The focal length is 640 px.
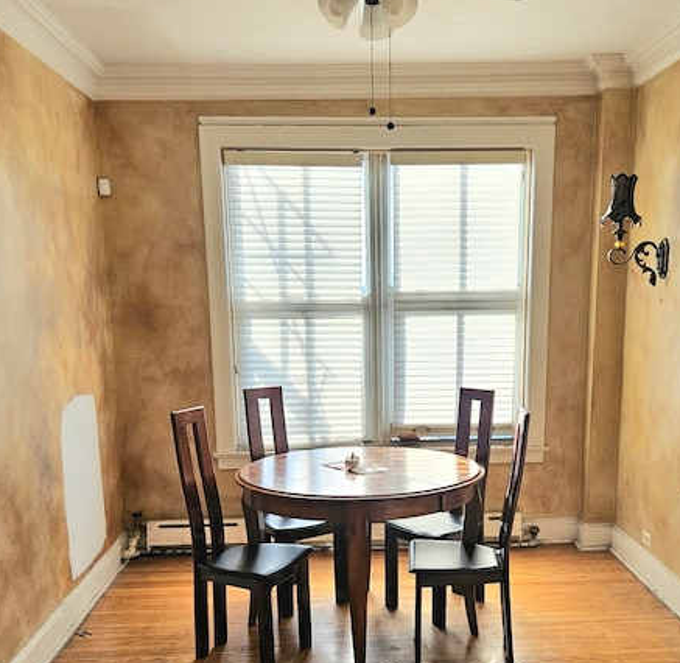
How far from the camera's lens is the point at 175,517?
3909 millimetres

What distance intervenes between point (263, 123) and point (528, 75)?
150 centimetres

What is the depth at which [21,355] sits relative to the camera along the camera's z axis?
2713 millimetres

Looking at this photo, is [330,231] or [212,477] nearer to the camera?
[212,477]

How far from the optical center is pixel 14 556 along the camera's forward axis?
2.56m

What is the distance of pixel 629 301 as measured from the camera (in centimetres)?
358

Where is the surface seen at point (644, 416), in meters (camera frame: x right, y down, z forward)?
(1.64, 0.45, 3.34)

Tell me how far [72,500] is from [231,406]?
103cm

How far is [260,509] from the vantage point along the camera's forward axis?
258 cm

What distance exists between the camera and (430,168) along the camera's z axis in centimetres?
377

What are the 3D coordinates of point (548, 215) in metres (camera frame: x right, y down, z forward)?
(1.21, -0.67, 3.71)

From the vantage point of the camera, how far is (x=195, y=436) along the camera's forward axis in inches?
113

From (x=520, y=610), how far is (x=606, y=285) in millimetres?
1853

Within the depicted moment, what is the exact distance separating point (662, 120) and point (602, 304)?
1.00 meters

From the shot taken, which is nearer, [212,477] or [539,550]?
[212,477]

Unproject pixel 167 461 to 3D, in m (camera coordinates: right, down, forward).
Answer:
(-1.03, 0.78, 3.87)

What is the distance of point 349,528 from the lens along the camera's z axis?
2.45m

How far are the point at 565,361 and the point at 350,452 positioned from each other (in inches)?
59.7

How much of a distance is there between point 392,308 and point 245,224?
99 cm

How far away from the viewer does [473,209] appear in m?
3.79

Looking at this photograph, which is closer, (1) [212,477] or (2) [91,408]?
(1) [212,477]
